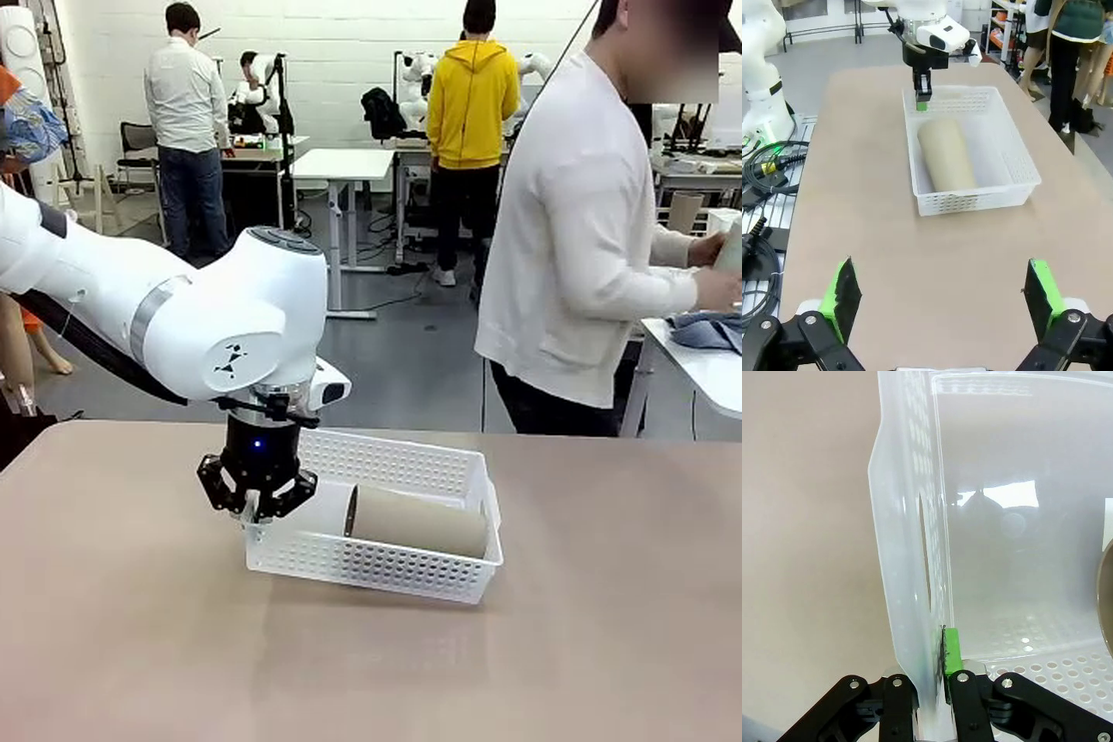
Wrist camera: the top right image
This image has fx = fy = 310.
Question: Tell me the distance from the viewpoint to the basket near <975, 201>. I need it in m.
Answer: I'd say 0.511 m.

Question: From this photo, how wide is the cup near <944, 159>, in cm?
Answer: Probably around 7.3 cm.

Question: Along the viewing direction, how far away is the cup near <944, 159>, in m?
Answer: About 0.514 m from the camera.

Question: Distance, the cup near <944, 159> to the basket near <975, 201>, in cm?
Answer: That's roughly 8.7 cm.

